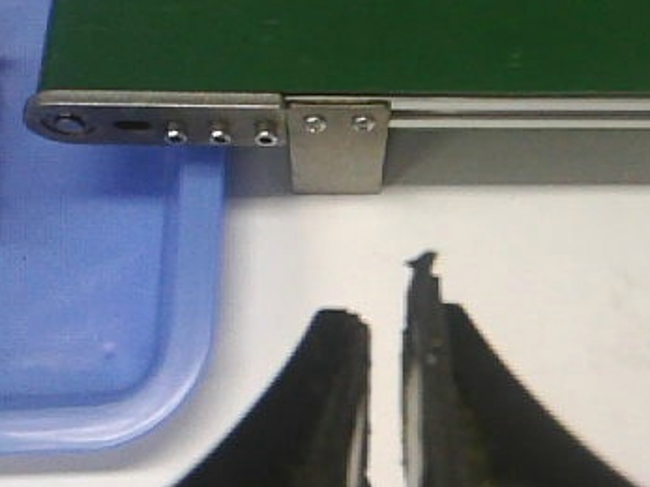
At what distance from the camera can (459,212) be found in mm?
351

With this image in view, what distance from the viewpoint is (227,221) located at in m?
0.349

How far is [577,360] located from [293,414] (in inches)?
10.23

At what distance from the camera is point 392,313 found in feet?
1.109

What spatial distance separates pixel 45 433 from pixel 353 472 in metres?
0.210

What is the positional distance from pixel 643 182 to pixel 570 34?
0.287 feet

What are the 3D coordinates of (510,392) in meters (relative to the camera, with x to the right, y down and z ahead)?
(0.019, 0.015, 0.093)

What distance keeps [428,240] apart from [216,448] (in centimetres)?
26.6

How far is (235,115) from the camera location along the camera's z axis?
0.949ft

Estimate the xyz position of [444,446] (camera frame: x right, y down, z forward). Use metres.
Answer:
(0.011, 0.019, 0.087)

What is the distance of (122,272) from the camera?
1.112ft

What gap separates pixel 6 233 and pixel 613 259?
224 millimetres

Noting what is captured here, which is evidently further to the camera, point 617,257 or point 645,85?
point 617,257

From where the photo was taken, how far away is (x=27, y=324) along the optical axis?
0.333m

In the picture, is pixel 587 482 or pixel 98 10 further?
pixel 98 10

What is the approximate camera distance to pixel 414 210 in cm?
35.1

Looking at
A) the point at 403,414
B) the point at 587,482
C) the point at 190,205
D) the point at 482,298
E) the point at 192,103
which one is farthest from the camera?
the point at 482,298

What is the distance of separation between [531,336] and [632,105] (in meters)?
0.093

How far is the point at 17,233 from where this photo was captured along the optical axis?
0.345m

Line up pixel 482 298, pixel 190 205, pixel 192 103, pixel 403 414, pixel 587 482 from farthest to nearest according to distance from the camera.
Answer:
pixel 482 298, pixel 190 205, pixel 192 103, pixel 403 414, pixel 587 482

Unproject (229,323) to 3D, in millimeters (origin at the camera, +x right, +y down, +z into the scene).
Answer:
(-34, 28, 335)

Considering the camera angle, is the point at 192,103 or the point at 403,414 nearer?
the point at 403,414

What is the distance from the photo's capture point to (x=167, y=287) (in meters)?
0.323
